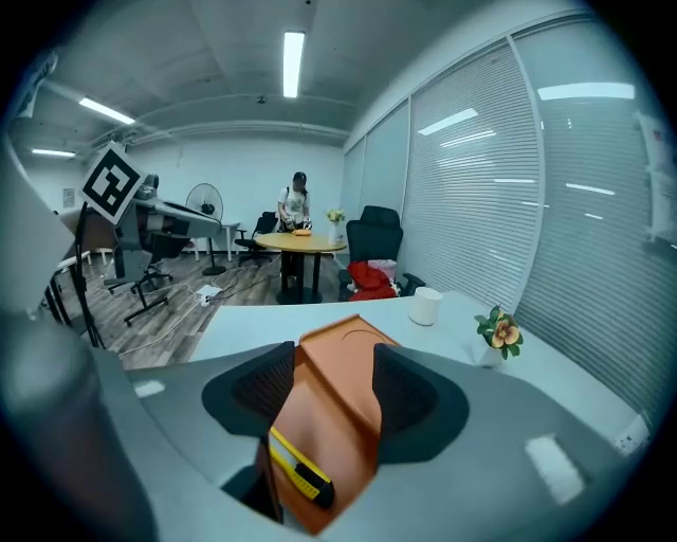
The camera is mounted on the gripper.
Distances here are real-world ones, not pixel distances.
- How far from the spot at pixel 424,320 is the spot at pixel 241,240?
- Best guess: 2.98 m.
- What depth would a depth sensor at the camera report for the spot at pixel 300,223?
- The spot at pixel 300,223 sits about 2.06 m away.
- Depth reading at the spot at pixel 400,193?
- The depth is 1.37 m.
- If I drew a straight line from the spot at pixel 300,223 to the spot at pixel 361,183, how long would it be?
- Close to 1.09 m.
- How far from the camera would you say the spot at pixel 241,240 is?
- Around 2.58 m.
